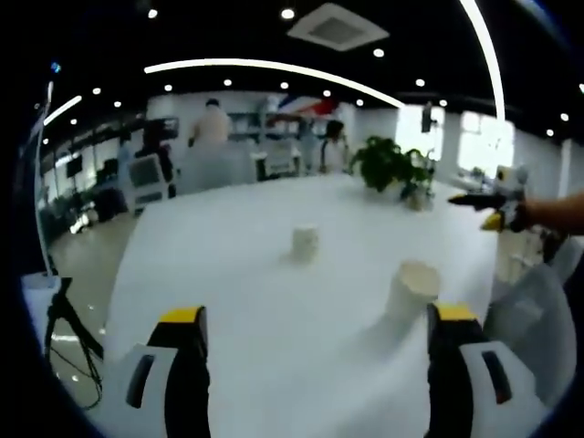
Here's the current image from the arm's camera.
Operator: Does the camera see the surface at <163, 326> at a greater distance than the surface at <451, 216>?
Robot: no
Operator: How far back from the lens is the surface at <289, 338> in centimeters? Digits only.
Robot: 24.9
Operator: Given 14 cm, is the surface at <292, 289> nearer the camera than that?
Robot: no
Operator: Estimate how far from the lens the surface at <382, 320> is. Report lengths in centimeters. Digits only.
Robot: 28.0
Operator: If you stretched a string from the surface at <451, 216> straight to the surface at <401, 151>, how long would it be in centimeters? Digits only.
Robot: 39.2
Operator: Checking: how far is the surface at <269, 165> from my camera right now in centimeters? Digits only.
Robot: 278.2
